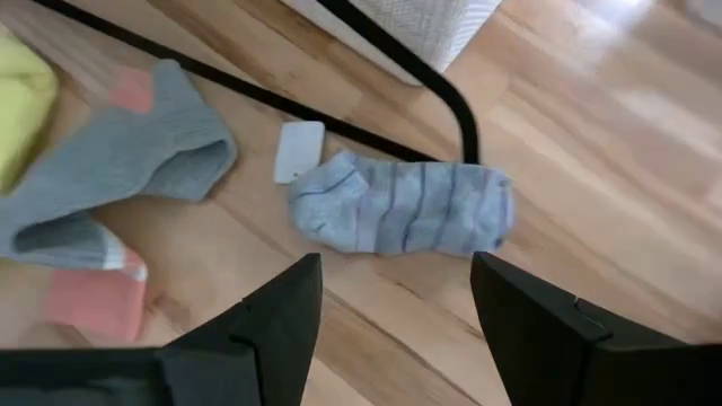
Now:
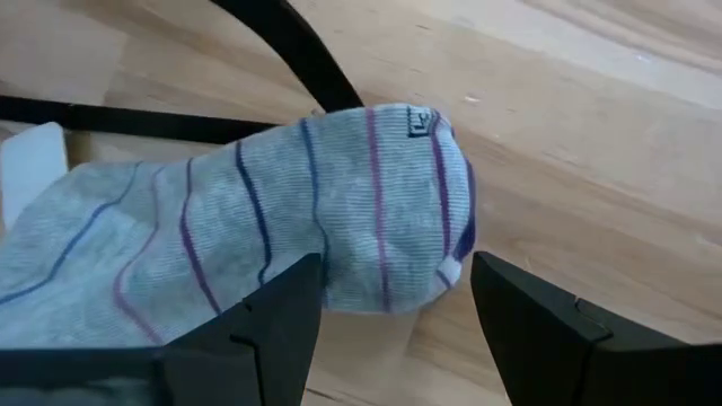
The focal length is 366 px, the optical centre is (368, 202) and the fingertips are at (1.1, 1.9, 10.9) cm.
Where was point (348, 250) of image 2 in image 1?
[460, 222]
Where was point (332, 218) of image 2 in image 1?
[457, 207]
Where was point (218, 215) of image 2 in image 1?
[406, 191]
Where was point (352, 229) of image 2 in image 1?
[465, 214]
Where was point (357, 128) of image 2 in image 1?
[478, 174]
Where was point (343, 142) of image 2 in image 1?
[471, 178]
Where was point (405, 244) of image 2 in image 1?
[483, 226]
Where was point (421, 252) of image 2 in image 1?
[489, 231]
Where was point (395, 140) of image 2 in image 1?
[492, 184]
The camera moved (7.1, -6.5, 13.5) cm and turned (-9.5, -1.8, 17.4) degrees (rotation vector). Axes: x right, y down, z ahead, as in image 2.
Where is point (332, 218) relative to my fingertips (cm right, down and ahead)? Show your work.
In image 1: (457, 207)
Lens distortion: small
With the camera's turn undone = (457, 207) rotated by (9.5, 1.8, -17.4) degrees = (459, 117)
Parallax in x = 459 - 332 = 127 px
Pixels from centre = 459 - 368 = 91 px
Depth = (focal length × move right - pixels from centre × move ahead) / parallax = (366 × 7.1 - 91 × 13.5) / 127 = (2598.6 - 1228.5) / 127 = 1370.1 / 127 = 10.8 cm
Right of the camera = (x - centre x) × depth / focal length = (332 - 368) × 10.8 / 366 = -1.1 cm
Down from the camera = (y - centre y) × depth / focal length = (218 - 202) × 10.8 / 366 = 0.5 cm
From the fingertips = (right, down, depth) - fingertips = (-1.1, 0.5, 10.8) - (1.1, 1.9, 10.9) = (-2.2, -1.4, -0.1) cm
Is that point where the fingertips would close? maybe
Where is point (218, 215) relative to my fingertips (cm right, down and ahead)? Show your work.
In image 1: (406, 191)
Lens distortion: small
With the camera's turn undone = (406, 191) rotated by (9.5, 1.8, -17.4) degrees = (404, 117)
Parallax in x = 404 - 218 = 186 px
Pixels from centre = 404 - 368 = 36 px
Depth = (focal length × move right - pixels from centre × move ahead) / parallax = (366 × 7.1 - 36 × 13.5) / 186 = (2598.6 - 486) / 186 = 2112.6 / 186 = 11.4 cm
Right of the camera = (x - centre x) × depth / focal length = (218 - 368) × 11.4 / 366 = -4.7 cm
Down from the camera = (y - centre y) × depth / focal length = (215 - 202) × 11.4 / 366 = 0.4 cm
From the fingertips = (right, down, depth) - fingertips = (-4.7, 0.4, 11.4) - (1.1, 1.9, 10.9) = (-5.8, -1.5, 0.5) cm
Is that point where the fingertips would close? no
